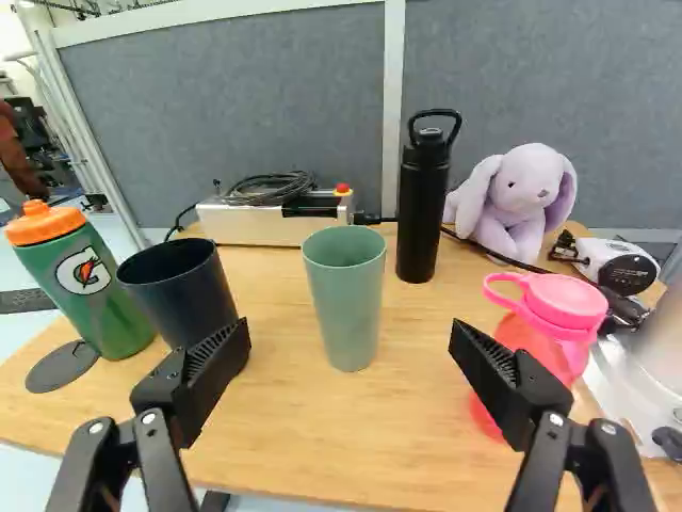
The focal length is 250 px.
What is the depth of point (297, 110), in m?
0.599
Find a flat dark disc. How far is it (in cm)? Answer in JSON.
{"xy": [60, 366], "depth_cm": 32.6}
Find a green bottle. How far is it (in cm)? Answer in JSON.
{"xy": [91, 287], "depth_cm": 28.0}
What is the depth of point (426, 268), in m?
0.437
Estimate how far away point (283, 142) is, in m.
0.641
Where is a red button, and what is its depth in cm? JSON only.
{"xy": [342, 189], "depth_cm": 57.4}
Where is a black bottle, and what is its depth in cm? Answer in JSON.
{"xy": [422, 202], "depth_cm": 36.9}
